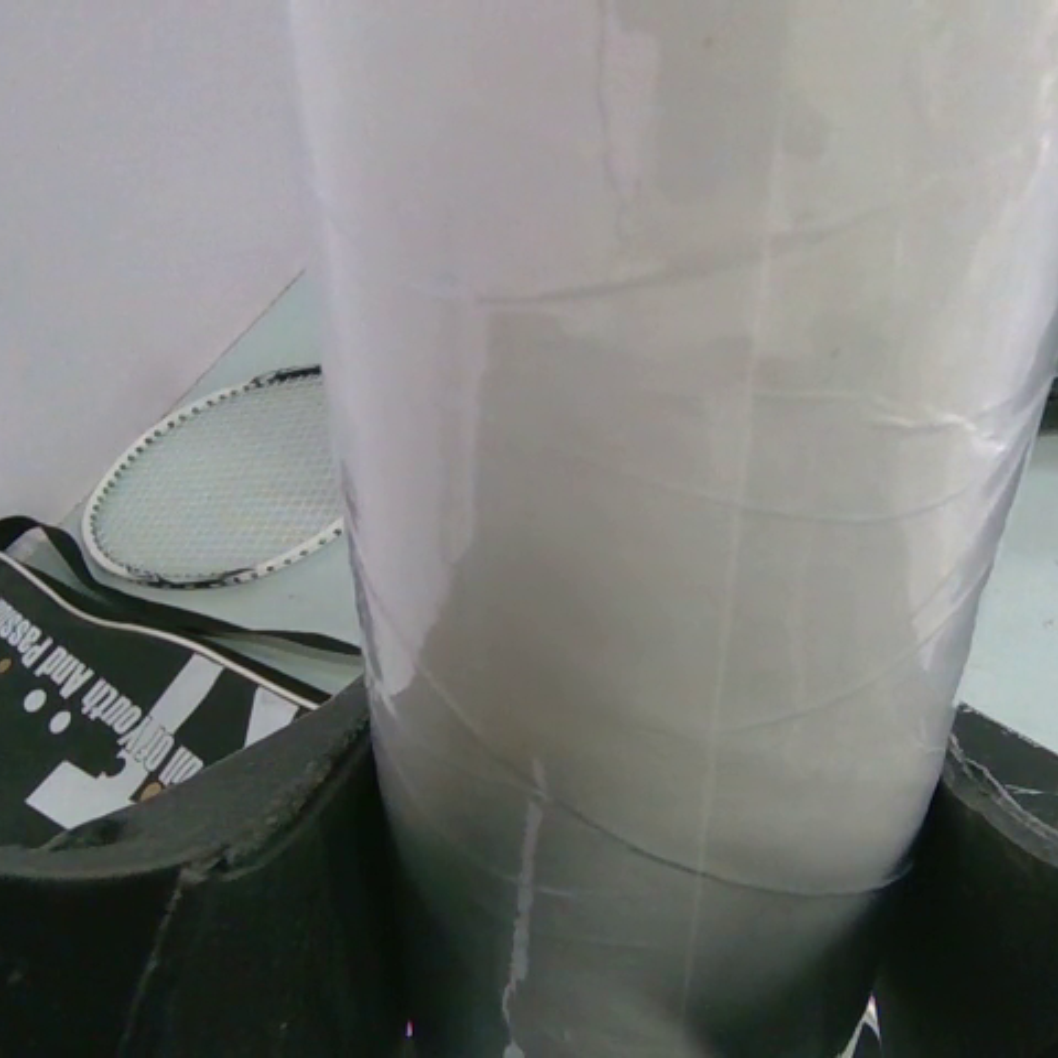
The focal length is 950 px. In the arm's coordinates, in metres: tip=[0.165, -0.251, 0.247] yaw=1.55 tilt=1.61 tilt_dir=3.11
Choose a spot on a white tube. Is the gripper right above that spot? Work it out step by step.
White tube: at (704, 219)
Going straight down, the gripper lands at: (836, 1033)
Gap right in the image: about 0.028 m, ignoring height (the point only appears left of the landing spot because of the viewpoint)
Gap up in the image: about -0.037 m, ignoring height (the point only appears above the landing spot because of the viewpoint)
Image right, in the arm's axes = (cos(yaw), sin(yaw)) = (cos(1.55), sin(1.55)) = (0.021, 1.000)
Image up, in the arm's axes = (-sin(yaw), cos(yaw)) = (-1.000, 0.021)
Move = gap right * image right + gap up * image up = 0.028 * (0.021, 1.000) + (-0.037) * (-1.000, 0.021) = (0.038, 0.027) m
Target = tip + move = (0.165, -0.251) + (0.038, 0.027) = (0.203, -0.224) m
Length of the move = sqrt(0.038^2 + 0.027^2) = 0.047 m
Lined up (within 0.02 m)? 0.047 >= 0.02, so no
